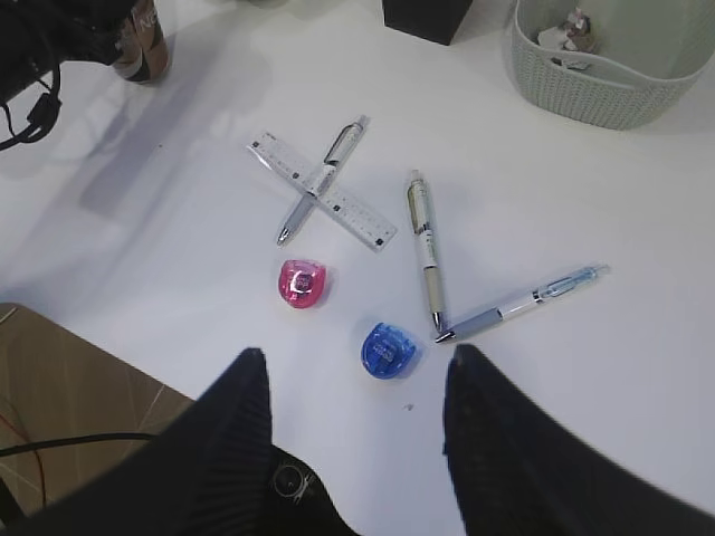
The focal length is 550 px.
left shift needed to align gripper with the blue sharpener @ column 390, row 350? No.
On which side, left or right, of the fingers is the pink sharpener @ column 303, row 283? Left.
In a straight line, how far is the ruler @ column 358, row 216 from the fingertips? Around 37.5 cm.
What forward advance puts the fingertips level with the blue sharpener @ column 390, row 350? Around 25.7 cm.
How far ahead of the fingertips is the pink sharpener @ column 303, row 283, measured along the gripper's pointing direction? Around 30.8 cm.
